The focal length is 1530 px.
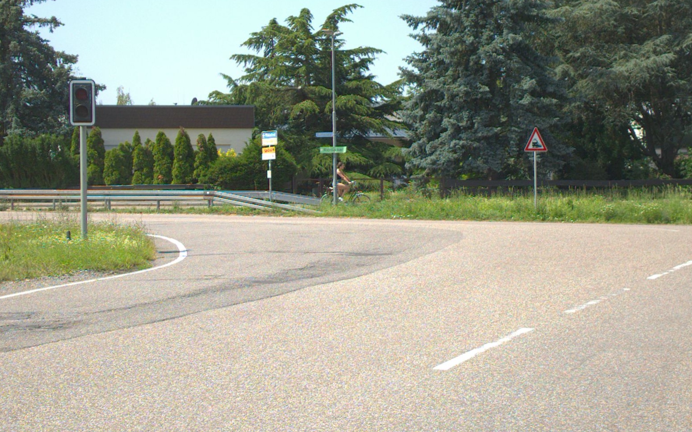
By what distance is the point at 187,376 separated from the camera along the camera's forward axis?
10.7m

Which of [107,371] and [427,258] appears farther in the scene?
[427,258]

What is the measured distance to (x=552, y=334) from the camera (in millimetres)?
13752

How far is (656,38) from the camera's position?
2893 inches

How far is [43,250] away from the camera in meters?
24.1

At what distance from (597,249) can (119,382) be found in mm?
15601

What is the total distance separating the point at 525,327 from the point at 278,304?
2.98 meters

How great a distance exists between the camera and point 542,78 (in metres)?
64.3

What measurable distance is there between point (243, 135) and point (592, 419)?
65447 mm

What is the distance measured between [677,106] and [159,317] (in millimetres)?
60143

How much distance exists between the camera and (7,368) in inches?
430

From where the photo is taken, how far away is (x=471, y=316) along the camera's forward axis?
588 inches

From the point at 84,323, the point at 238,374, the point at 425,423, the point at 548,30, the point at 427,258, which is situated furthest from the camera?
the point at 548,30

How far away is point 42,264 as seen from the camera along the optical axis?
2180 centimetres

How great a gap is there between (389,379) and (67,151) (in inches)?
2193

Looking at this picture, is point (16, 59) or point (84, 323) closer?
point (84, 323)

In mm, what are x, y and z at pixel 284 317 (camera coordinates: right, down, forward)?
(-590, 967, 14741)

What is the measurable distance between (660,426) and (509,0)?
192 feet

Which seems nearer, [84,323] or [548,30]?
[84,323]

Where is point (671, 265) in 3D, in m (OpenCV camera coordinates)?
(4.60, 0.70, 21.71)

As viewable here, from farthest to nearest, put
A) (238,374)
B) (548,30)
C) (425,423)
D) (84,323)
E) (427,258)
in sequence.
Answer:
(548,30) → (427,258) → (84,323) → (238,374) → (425,423)

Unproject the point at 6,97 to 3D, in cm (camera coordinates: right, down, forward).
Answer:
(-1512, -524, 6783)

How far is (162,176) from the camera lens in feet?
213
